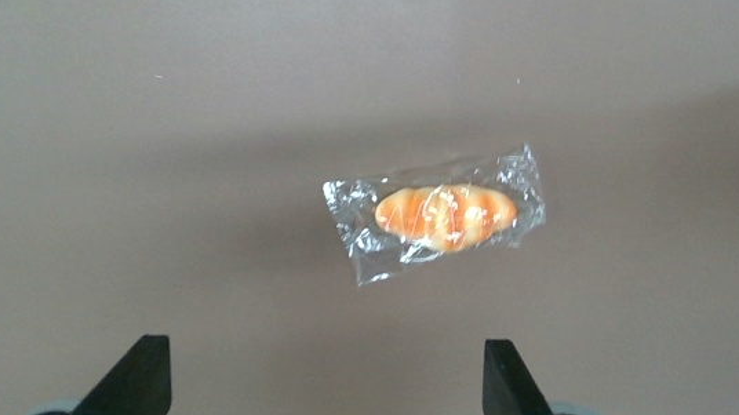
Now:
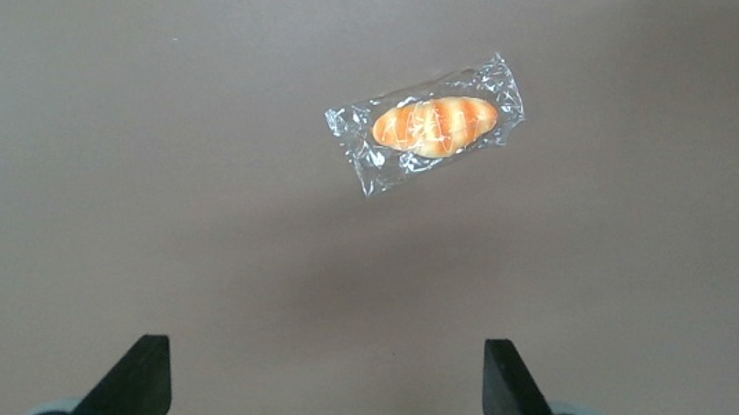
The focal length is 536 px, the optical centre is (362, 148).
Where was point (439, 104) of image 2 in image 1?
[456, 195]
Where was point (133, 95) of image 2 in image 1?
[97, 134]
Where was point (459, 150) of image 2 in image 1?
[469, 248]
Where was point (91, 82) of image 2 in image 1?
[48, 111]
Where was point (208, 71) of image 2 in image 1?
[193, 118]
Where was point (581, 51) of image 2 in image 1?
[615, 154]
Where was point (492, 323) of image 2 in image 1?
out of view
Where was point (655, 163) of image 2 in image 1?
[671, 282]
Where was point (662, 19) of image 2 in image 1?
[705, 132]
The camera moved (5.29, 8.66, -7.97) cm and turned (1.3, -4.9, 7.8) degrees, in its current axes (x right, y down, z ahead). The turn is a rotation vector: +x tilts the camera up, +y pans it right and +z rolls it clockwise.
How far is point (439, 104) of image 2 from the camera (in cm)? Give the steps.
Same point in image 1: (456, 195)
Lens distortion: small
Without the rotation = (456, 195) rotated by (-1.3, 4.9, -7.8) degrees = (511, 192)
Disparity in y = 192 - 104 = 88 px
Pixels from centre = 192 - 148 = 44 px
Depth = (focal length · move down - pixels from centre · move ahead) / disparity = (536 · 8.66 - 44 · (-7.97)) / 88 = (4641.76 - (-350.68)) / 88 = 4992.44 / 88 = 56.7 cm
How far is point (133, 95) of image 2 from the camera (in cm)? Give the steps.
Same point in image 1: (97, 134)
Lens distortion: small
Without the rotation = (97, 134) rotated by (-1.3, 4.9, -7.8) degrees = (153, 178)
Disparity in y = 178 - 95 = 83 px
Pixels from centre = 178 - 148 = 30 px
Depth = (focal length · move down - pixels from centre · move ahead) / disparity = (536 · 8.66 - 30 · (-7.97)) / 83 = (4641.76 - (-239.1)) / 83 = 4880.86 / 83 = 58.8 cm
